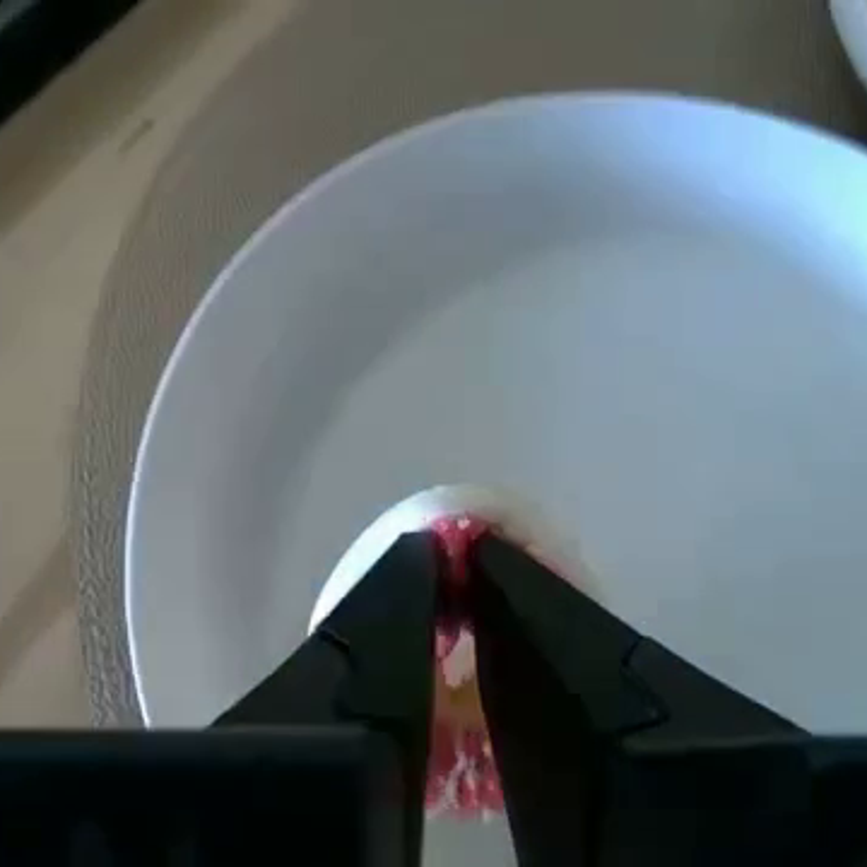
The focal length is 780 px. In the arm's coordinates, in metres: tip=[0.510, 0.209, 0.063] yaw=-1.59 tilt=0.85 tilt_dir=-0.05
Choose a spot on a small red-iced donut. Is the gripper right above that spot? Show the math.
Small red-iced donut: at (456, 528)
Spot straight below the gripper: (440, 657)
Gap right in the image ≈ -0.001 m
Gap up in the image ≈ 0.007 m
Image right, in the arm's axes = (cos(yaw), sin(yaw)) = (cos(-1.59), sin(-1.59)) = (-0.019, -1.000)
Image up, in the arm's axes = (-sin(yaw), cos(yaw)) = (1.000, -0.019)
Move = gap right * image right + gap up * image up = -0.001 * (-0.019, -1.000) + 0.007 * (1.000, -0.019) = (0.007, 0.001) m
Goal = tip + move = (0.510, 0.209) + (0.007, 0.001) = (0.517, 0.210) m
Length of the move = sqrt(0.007^2 + 0.001^2) = 0.007 m
Lined up (within 0.02 m)? 0.007 < 0.02, so yes
